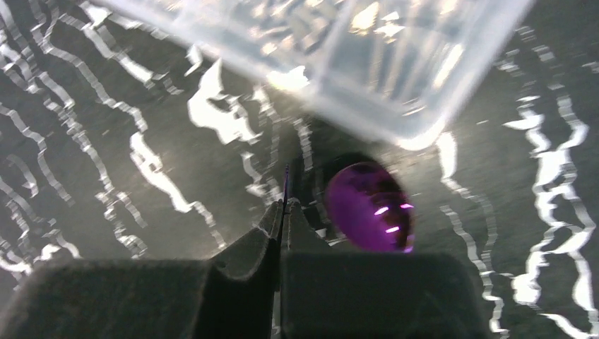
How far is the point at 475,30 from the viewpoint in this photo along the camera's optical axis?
0.13m

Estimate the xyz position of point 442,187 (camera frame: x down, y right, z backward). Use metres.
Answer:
(0.008, 0.073, -0.156)

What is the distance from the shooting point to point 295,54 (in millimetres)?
144

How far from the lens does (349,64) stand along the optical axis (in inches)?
5.59

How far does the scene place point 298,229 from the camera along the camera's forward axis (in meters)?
0.10

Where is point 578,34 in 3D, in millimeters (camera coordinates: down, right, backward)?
(-58, 116, -127)

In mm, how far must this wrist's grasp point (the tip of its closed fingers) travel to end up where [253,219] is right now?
34

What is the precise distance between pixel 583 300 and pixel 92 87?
29.1 centimetres

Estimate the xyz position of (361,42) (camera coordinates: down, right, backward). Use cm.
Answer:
(-5.9, 2.8, -13.8)

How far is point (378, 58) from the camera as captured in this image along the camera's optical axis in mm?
140

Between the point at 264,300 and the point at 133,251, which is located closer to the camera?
the point at 264,300

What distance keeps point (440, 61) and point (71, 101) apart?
19.1cm

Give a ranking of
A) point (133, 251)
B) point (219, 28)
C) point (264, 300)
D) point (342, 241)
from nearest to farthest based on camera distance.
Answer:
1. point (264, 300)
2. point (219, 28)
3. point (342, 241)
4. point (133, 251)

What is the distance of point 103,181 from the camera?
181 millimetres

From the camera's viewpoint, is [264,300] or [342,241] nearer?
[264,300]

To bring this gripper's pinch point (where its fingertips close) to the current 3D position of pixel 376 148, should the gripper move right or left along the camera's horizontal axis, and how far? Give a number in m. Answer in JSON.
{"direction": "right", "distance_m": 0.046}

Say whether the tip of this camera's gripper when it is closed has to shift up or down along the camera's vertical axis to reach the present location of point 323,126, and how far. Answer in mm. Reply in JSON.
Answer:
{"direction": "up", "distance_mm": 41}

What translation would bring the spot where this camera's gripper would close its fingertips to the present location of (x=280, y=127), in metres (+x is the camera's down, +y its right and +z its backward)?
(-0.041, -0.002, -0.007)

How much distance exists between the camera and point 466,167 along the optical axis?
151mm

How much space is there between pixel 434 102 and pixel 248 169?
9.9 centimetres

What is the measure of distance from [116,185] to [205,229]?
59 mm

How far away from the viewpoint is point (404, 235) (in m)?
0.14

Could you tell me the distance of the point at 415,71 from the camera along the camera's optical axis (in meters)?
0.14

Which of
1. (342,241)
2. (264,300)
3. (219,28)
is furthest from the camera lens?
(342,241)

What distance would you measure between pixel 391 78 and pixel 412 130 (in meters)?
0.03

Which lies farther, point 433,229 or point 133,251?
point 133,251

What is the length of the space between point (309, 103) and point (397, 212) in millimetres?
67
